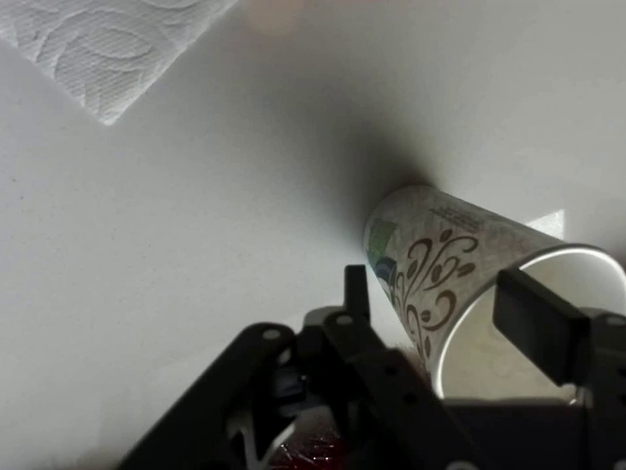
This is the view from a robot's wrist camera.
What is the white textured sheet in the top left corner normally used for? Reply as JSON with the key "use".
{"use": "wiping up spills and drying hands or surfaces"}

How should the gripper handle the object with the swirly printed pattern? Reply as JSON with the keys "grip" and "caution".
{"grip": "close the fingers gently around the side wall", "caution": "use light force, as the thin wall can crush or dent"}

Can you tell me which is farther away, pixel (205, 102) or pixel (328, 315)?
pixel (205, 102)

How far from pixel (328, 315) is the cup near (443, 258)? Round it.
8 centimetres

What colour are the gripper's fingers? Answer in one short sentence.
The gripper's fingers are black.

